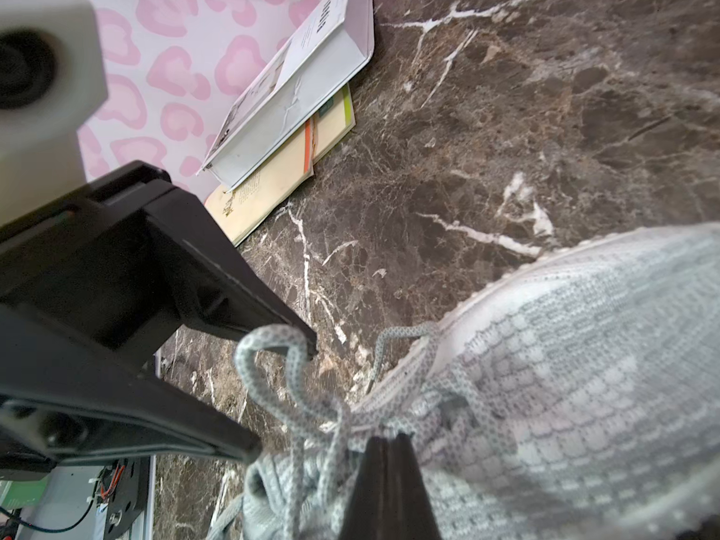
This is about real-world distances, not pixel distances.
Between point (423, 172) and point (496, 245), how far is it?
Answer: 89 millimeters.
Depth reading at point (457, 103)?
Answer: 240 millimeters.
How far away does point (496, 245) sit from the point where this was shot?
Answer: 175 millimeters.
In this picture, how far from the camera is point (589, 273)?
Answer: 105 millimeters.
